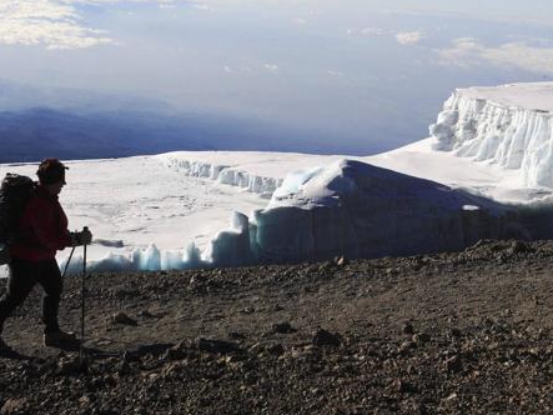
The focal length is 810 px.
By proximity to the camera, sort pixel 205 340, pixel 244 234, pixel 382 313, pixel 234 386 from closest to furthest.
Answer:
pixel 234 386, pixel 205 340, pixel 382 313, pixel 244 234

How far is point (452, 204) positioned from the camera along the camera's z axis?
13.3 meters

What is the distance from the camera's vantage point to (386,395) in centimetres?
464

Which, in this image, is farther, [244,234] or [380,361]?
[244,234]

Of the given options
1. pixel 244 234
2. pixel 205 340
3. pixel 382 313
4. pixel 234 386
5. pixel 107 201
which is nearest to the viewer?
pixel 234 386

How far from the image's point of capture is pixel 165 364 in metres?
5.46

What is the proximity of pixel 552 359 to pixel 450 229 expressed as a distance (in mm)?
8069

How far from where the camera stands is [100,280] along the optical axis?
8824 millimetres

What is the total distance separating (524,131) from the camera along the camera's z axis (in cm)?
2128

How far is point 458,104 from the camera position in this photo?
2598 centimetres

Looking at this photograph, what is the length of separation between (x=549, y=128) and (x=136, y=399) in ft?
57.0

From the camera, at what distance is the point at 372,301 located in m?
7.46

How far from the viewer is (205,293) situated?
8.06 m

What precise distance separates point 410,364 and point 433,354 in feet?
0.96

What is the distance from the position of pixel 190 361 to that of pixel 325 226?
25.2ft

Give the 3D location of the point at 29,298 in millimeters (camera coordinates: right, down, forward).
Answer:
(-2539, 931, 8246)

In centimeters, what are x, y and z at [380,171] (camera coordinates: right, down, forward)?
(172, -59, 1366)

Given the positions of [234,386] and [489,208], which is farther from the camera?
[489,208]

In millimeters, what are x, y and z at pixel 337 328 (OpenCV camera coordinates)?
(486, 960, 6521)

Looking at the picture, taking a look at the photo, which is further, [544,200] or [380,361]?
[544,200]

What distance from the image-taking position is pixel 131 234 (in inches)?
716

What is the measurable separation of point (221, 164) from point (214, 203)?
3.90m

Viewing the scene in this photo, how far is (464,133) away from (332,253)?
1354cm
